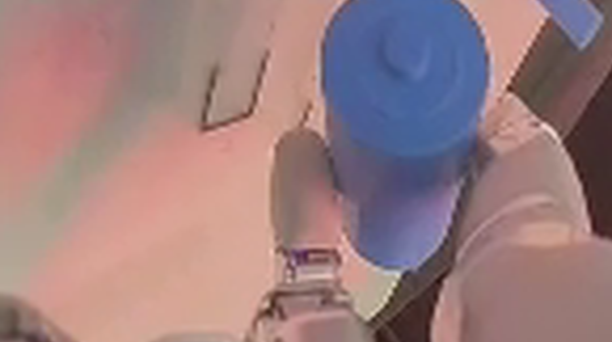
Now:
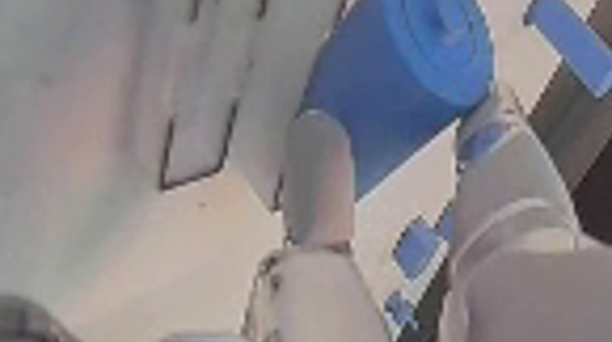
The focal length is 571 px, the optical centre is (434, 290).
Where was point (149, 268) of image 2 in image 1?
[183, 205]
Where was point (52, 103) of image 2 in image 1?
[114, 54]
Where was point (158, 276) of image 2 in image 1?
[189, 213]
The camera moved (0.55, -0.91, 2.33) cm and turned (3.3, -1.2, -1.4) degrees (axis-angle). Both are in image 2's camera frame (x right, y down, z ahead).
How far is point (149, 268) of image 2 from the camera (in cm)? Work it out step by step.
Same point in image 1: (183, 205)
Lens distortion: too large to triangulate
Depth ≈ 15.9 cm
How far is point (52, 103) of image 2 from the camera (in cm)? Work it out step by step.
Same point in image 1: (114, 54)
Lens distortion: too large to triangulate
Depth ≈ 9.7 cm
